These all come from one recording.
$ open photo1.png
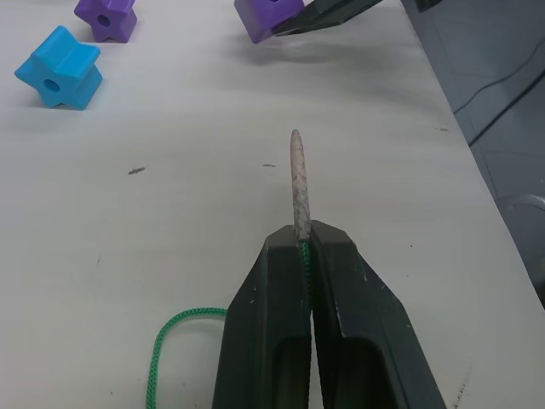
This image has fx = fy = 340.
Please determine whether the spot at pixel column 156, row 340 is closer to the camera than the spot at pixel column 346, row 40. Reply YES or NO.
YES
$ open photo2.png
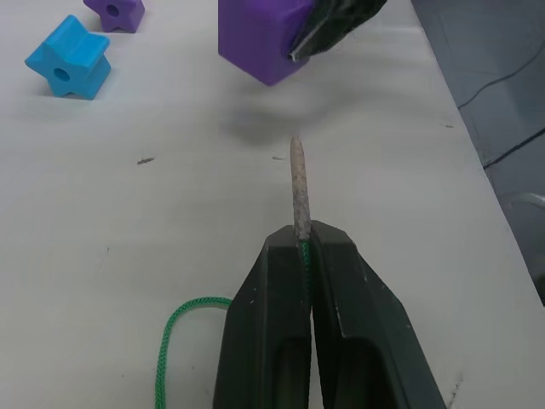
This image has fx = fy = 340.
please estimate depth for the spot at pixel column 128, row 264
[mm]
135 mm
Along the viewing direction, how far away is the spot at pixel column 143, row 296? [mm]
127 mm
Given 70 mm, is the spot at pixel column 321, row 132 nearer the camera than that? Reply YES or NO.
NO
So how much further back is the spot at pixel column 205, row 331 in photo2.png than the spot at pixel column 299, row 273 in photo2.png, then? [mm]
48 mm
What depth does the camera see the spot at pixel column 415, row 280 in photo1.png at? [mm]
132 mm
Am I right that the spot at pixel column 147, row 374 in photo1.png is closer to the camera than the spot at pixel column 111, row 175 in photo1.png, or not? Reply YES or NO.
YES
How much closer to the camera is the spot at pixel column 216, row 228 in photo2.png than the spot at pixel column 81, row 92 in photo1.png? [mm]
40 mm
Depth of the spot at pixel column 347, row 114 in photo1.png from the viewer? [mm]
188 mm
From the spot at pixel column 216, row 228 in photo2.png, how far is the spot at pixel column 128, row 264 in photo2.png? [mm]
38 mm
